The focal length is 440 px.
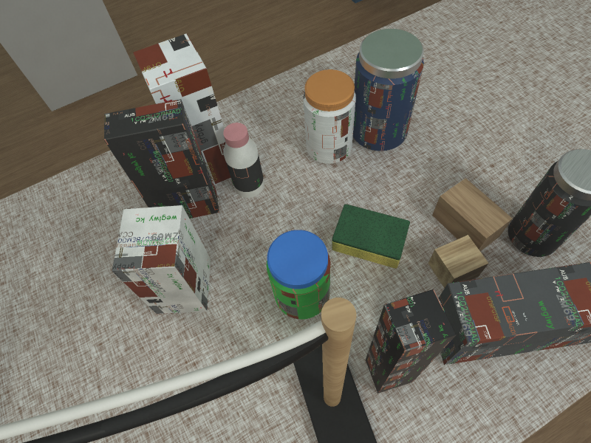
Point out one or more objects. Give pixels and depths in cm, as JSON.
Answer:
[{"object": "box", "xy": [192, 86], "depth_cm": 49.2}, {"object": "jar", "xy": [299, 273], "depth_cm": 44.9}, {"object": "block", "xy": [470, 214], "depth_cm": 54.4}]

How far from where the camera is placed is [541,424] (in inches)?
18.37

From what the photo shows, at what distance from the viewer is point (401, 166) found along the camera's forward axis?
645 mm

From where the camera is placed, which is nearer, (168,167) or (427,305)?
(427,305)

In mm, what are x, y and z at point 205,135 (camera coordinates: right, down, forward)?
(-115, -109, 560)

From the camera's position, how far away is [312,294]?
0.469 m

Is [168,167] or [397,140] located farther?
[397,140]

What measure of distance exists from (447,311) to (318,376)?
0.517 feet

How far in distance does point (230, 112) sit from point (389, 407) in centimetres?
49.6

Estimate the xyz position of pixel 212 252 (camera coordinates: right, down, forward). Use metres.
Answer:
(-0.112, 0.041, 0.593)

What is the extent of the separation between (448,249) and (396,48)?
25.7cm

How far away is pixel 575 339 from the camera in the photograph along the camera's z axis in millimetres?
475

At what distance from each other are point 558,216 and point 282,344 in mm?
381

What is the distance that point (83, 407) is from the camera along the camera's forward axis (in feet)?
0.759

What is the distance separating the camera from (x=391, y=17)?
1.986m

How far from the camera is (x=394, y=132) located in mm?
622

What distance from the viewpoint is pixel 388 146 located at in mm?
646

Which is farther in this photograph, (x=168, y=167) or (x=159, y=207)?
(x=168, y=167)
